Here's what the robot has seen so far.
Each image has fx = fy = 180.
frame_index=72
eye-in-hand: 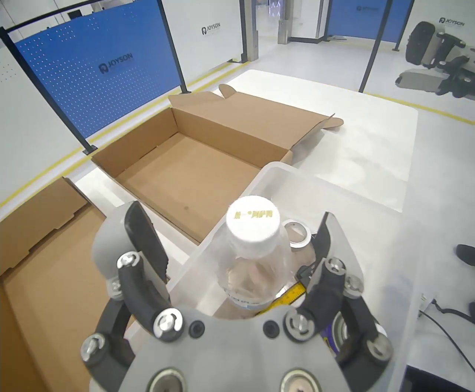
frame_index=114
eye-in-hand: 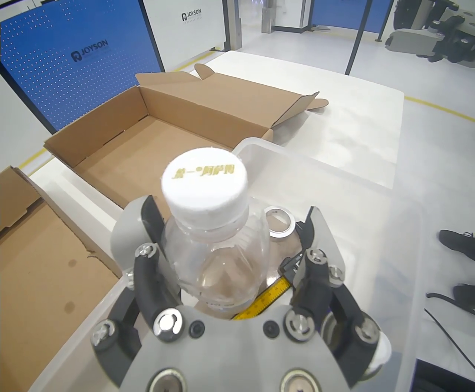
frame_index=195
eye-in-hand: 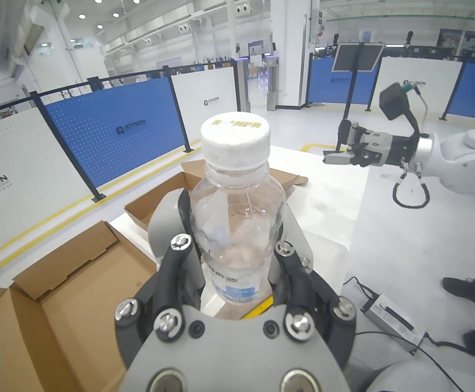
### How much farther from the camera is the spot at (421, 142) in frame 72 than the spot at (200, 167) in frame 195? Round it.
0.76 m.

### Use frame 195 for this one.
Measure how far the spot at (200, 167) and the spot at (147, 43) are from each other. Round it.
4.28 m.

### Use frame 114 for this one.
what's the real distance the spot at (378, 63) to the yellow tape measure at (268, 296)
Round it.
3.66 m.

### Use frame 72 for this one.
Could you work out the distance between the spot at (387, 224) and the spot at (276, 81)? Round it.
0.62 m.

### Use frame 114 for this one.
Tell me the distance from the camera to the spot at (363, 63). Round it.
2.35 m.

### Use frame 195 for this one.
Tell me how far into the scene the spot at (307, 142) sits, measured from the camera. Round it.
2.63 m.

